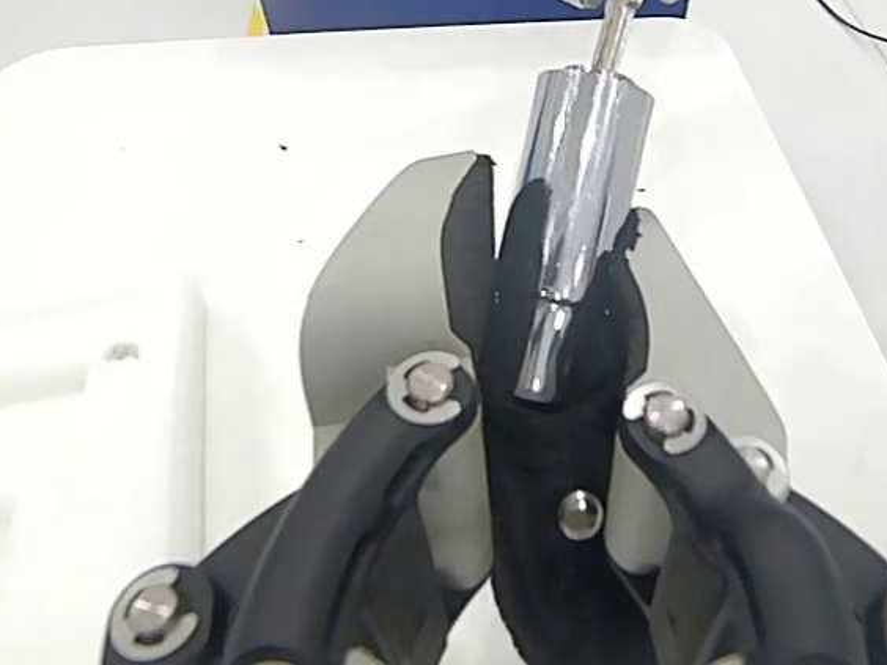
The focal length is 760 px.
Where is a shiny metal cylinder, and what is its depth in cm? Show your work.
Location: (587, 128)
Edges: (534, 399), (600, 69)
Size in pixels = √((600 - 534)² + (399 - 69)²) = 337 px
Physical size ≈ 5.3 cm
Distance = focal length × physical size / size in pixels = 760 × 5.3 / 337 = 12.0 cm
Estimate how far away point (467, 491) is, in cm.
9.3
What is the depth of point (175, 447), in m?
0.346
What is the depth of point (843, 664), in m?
0.065
